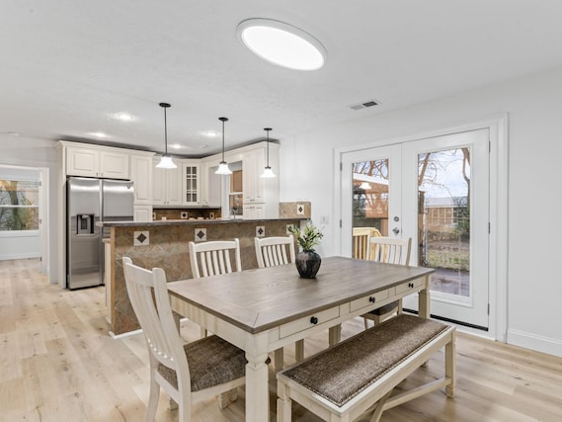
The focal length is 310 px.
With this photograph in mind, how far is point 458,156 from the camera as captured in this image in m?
3.03

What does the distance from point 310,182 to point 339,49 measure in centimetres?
242

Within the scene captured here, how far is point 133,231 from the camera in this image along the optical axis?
301 centimetres

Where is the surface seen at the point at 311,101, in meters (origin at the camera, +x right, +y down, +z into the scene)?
(0.33, -1.16, 3.26)

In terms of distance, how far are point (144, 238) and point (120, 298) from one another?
0.61 metres

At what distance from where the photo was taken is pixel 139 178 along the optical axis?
549cm

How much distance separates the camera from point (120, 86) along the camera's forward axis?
290 centimetres

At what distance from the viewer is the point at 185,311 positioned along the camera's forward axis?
1715 millimetres

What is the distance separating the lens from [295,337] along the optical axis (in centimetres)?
141

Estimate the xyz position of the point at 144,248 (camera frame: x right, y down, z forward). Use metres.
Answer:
(-1.32, 0.37, 3.08)

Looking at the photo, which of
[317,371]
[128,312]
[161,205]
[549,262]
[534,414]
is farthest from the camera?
[161,205]

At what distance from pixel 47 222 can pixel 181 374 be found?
17.0ft

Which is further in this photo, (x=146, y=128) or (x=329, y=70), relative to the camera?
(x=146, y=128)

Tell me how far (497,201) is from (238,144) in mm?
3928

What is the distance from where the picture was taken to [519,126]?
2.63m

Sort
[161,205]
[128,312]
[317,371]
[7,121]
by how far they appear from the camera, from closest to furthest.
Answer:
[317,371] < [128,312] < [7,121] < [161,205]

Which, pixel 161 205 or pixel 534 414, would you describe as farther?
pixel 161 205

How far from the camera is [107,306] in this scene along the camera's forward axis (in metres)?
3.60

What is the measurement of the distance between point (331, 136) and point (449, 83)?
1.70m

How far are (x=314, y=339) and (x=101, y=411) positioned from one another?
5.49 feet

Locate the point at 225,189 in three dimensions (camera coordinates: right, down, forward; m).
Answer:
(-1.07, -0.42, 6.10)

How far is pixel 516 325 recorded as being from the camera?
2644 mm
